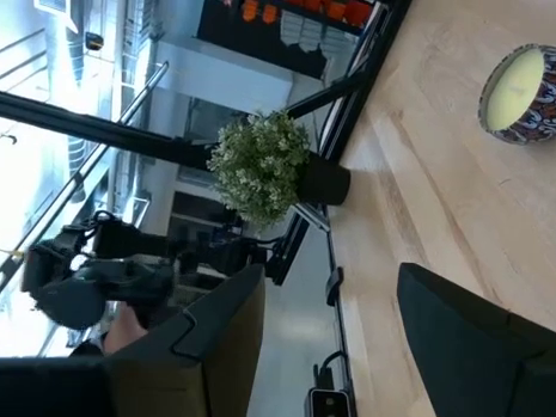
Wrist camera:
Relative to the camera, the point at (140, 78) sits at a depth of 474.8 centimetres.
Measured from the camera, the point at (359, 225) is 54.7 centimetres away.
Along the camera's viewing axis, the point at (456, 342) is 7.3 centimetres out.
